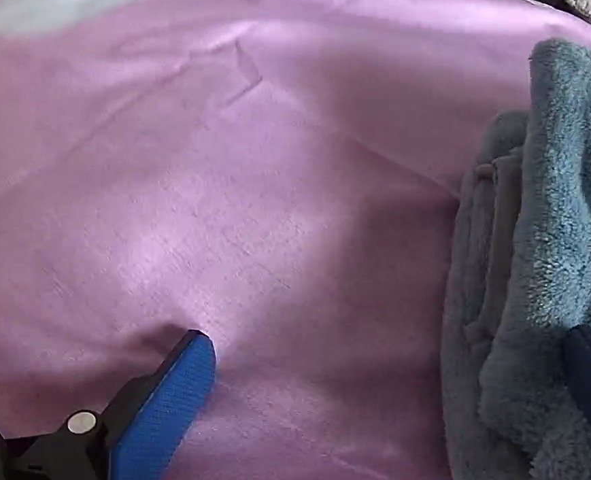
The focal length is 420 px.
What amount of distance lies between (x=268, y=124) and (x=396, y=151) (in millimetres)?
59

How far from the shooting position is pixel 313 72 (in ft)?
0.68

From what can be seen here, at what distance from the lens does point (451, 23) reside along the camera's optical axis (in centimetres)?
28.8

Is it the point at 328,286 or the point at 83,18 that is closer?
the point at 328,286

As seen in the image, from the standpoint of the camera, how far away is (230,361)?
0.392 ft

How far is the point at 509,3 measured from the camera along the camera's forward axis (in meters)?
0.33

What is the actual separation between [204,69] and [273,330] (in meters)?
0.14

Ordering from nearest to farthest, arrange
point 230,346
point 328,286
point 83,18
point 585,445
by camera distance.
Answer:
point 585,445, point 230,346, point 328,286, point 83,18

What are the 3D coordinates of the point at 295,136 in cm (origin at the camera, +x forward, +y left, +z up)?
(17.8, 0.1, 4.5)

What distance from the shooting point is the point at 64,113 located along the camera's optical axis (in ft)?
0.56

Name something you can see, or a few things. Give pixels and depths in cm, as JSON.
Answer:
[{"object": "pink bedspread", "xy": [186, 181], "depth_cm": 15.1}]

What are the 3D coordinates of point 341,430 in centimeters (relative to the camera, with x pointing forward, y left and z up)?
(11.5, -1.2, -5.7)

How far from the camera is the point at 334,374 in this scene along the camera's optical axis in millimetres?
125

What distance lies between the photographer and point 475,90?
0.789 feet

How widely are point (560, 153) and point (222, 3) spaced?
0.23 metres

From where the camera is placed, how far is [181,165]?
0.509 feet

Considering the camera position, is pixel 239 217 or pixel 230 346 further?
pixel 239 217

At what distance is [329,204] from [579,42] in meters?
0.36
